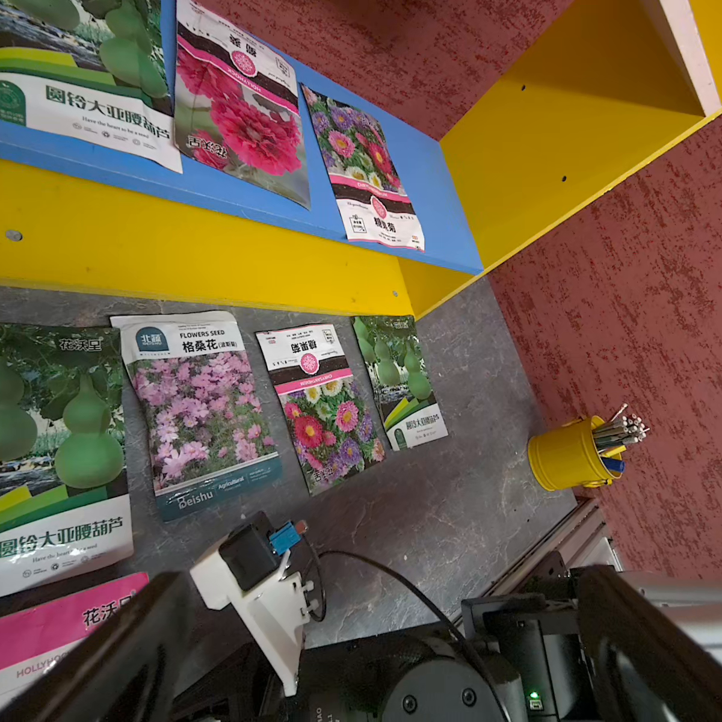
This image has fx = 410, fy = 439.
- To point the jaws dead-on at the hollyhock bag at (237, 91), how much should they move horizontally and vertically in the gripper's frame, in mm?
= left 122, up 121
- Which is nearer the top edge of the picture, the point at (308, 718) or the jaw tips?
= the jaw tips
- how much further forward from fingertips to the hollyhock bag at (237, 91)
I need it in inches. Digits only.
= 13.3
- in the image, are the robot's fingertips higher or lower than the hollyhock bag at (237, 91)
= lower
